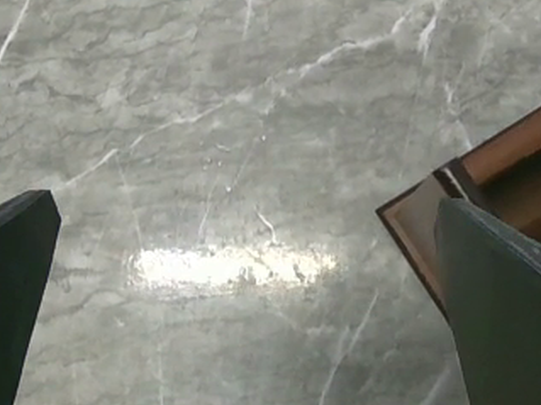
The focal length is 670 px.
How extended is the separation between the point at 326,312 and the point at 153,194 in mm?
105

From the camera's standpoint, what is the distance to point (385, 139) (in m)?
0.336

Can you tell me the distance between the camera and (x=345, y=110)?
34.0cm

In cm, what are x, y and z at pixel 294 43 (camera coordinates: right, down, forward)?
(1.3, -8.5, 34.7)

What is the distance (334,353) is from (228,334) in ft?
0.171

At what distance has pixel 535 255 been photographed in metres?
0.106

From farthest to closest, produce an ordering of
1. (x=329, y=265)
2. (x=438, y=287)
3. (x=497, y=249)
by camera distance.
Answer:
(x=329, y=265) > (x=438, y=287) > (x=497, y=249)

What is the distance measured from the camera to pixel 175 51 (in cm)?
35.1

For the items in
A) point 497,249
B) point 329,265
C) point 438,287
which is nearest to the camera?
point 497,249

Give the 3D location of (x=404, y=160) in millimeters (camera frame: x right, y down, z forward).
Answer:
(67, -22, 334)

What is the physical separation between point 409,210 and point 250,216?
0.082m

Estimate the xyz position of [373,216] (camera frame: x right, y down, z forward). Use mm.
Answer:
(51, 6, 332)

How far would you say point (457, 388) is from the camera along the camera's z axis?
0.319 meters

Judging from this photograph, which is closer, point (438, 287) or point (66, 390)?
point (438, 287)

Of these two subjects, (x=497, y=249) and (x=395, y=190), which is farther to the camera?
(x=395, y=190)

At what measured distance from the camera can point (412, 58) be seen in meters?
0.340

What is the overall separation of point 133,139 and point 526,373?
276mm

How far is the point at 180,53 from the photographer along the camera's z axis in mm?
351

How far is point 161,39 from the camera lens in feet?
1.158

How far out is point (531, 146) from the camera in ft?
0.655

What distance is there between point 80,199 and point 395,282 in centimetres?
16.5

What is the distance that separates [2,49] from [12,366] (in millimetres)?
276
